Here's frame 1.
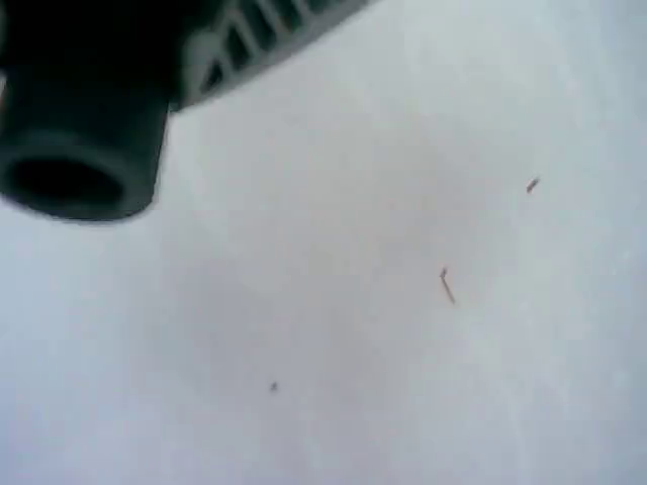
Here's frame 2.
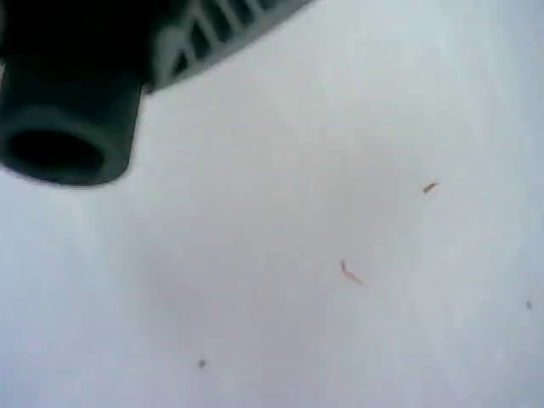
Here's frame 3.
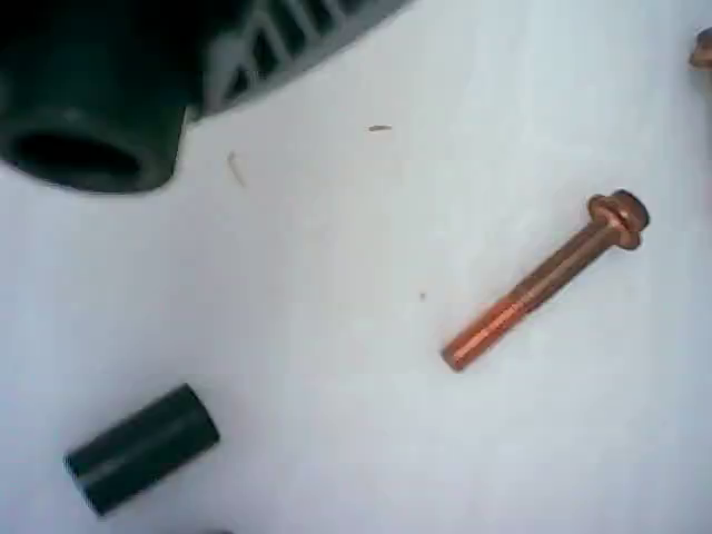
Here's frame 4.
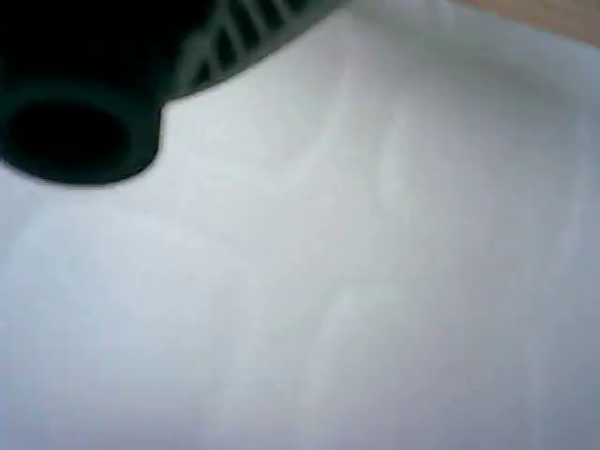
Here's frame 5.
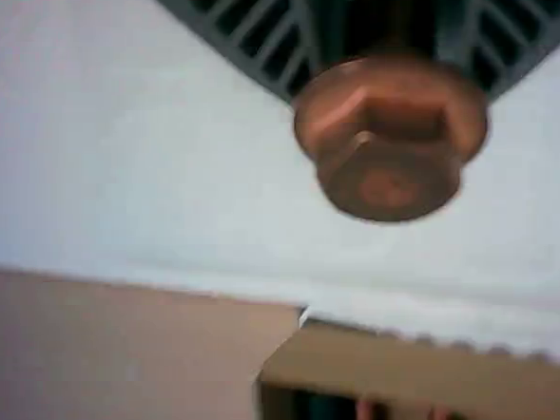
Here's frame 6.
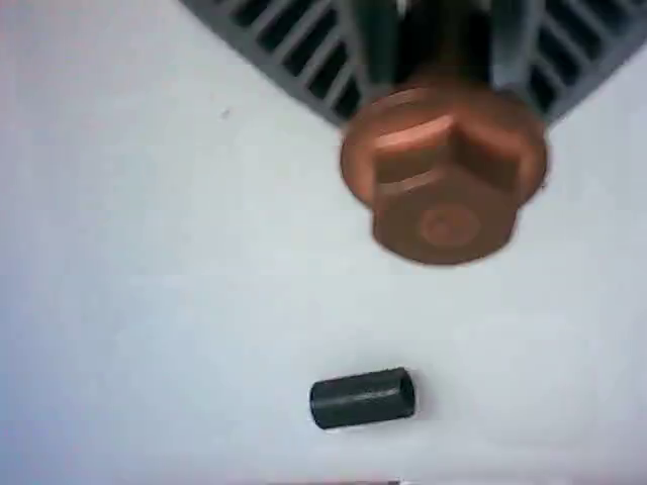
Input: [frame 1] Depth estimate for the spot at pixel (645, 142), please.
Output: Around 18.1 cm.
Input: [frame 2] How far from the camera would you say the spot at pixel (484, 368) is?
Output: Around 21.3 cm.
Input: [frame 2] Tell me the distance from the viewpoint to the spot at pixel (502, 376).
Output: Around 21.1 cm.
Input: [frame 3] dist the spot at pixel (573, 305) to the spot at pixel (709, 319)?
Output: Around 5.9 cm.
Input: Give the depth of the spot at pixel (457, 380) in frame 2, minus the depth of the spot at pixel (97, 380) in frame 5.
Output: -4.6 cm.
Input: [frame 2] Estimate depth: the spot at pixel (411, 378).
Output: Around 22.5 cm.
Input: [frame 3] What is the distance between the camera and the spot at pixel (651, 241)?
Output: Around 25.2 cm.
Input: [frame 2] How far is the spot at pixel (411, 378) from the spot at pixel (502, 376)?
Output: Around 4.8 cm.
